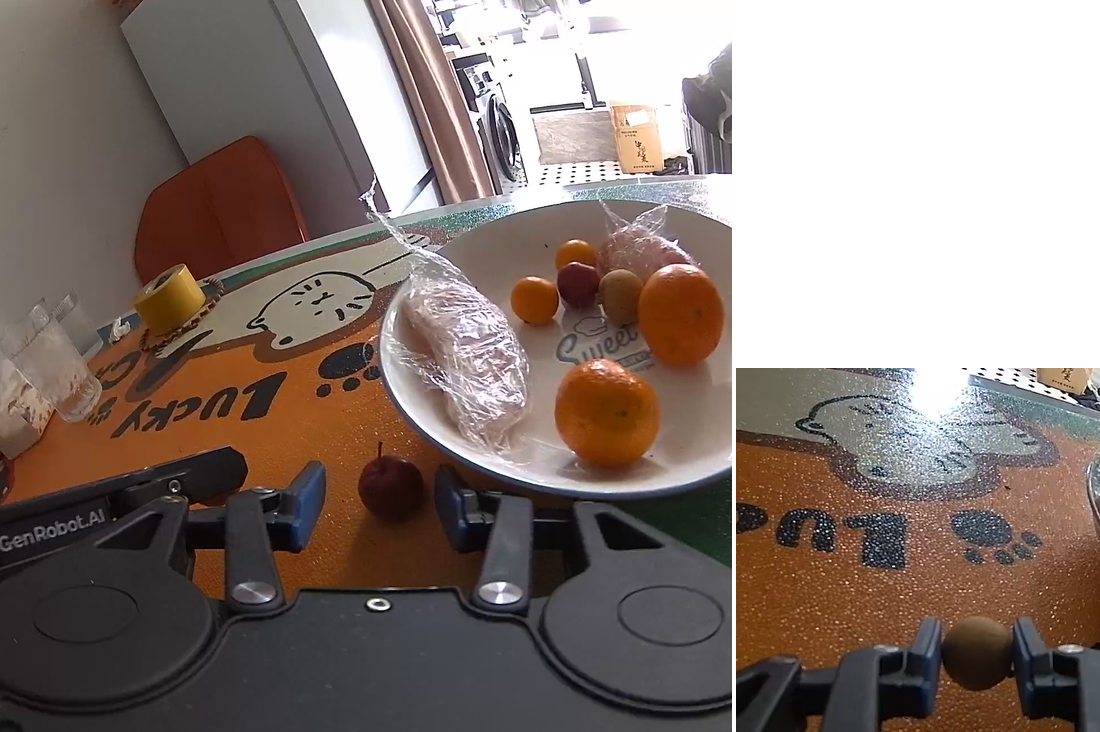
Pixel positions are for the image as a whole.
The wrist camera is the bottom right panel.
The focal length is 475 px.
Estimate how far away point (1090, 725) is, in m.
0.07
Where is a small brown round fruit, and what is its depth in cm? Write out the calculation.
Pixel: (976, 661)
Opposite edges: (976, 616), (976, 691)
Size in the image = 691 − 616 = 75 px
Actual size ≈ 2.1 cm
Depth = focal length × actual size ÷ size in the image = 475 × 2.1 ÷ 75 = 13.3 cm
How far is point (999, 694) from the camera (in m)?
0.18
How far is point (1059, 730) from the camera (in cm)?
17.7
